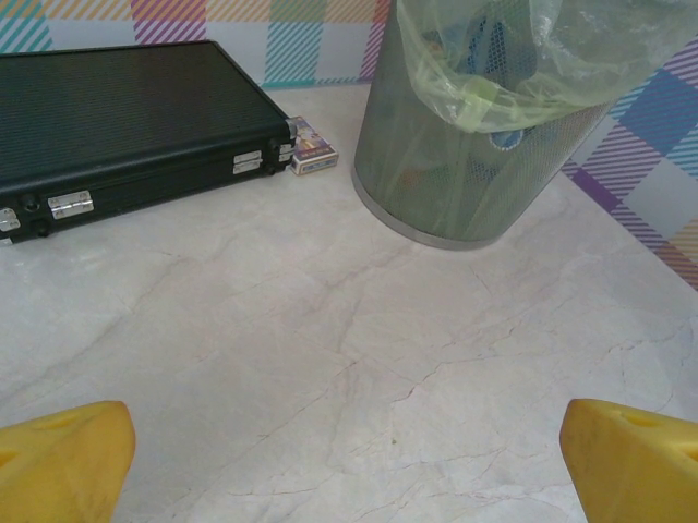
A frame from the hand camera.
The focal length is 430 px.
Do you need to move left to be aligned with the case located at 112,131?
yes

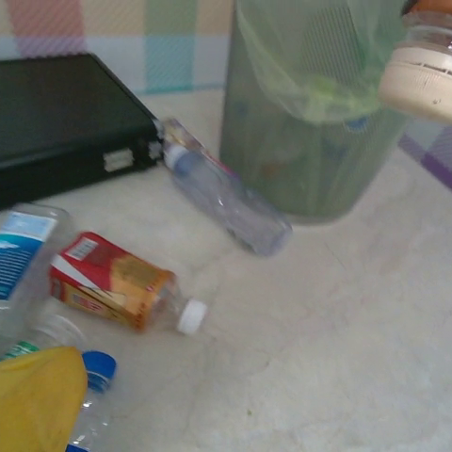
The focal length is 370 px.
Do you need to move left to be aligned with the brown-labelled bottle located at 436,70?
no

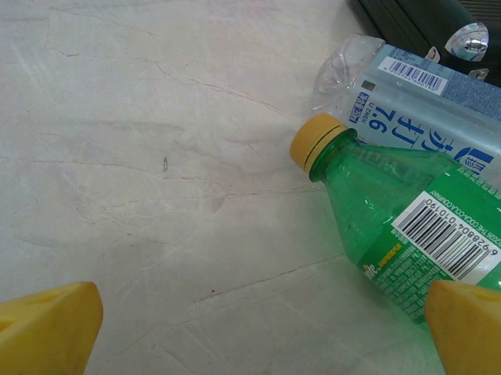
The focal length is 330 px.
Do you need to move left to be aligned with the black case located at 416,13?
no

